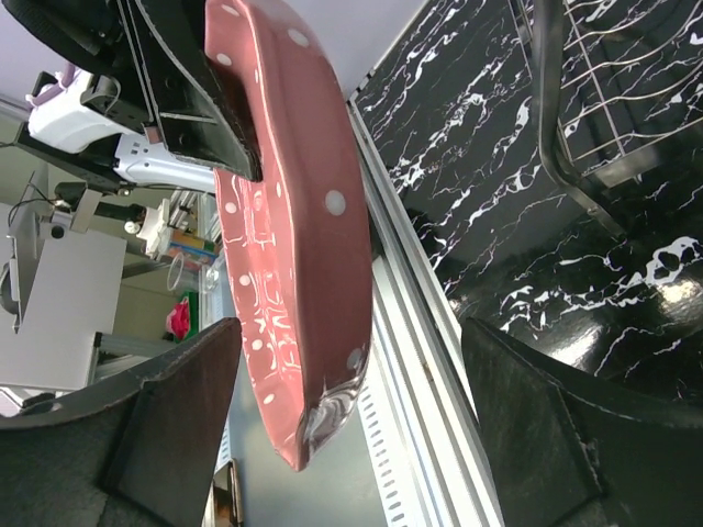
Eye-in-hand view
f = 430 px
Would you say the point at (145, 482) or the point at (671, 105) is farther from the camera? point at (671, 105)
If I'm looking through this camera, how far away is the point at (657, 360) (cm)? 30.5
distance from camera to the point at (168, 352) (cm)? 10.4
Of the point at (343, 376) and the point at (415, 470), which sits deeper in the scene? point at (415, 470)
